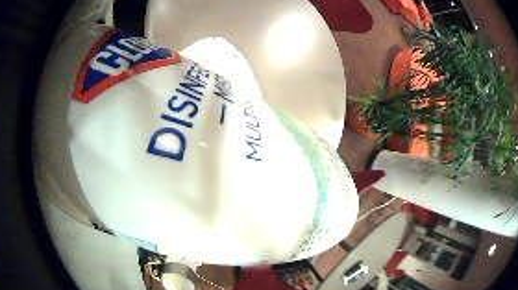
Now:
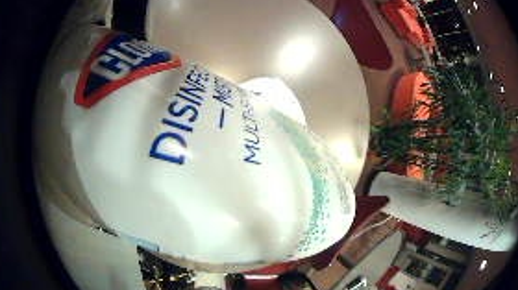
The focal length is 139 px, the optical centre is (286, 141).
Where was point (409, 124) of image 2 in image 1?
[407, 95]
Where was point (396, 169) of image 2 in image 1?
[397, 145]
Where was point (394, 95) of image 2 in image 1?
[392, 70]
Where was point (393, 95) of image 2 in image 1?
[390, 70]
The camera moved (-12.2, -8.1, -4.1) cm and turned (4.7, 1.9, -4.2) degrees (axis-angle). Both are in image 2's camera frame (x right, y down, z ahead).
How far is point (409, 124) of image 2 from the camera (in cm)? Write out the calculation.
Match in image 1: (407, 95)
Lens distortion: too large to triangulate
Depth by eye ≈ 92.6 cm
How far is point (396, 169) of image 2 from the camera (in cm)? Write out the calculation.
Match in image 1: (397, 145)
Lens distortion: too large to triangulate
Depth by eye ≈ 167.5 cm
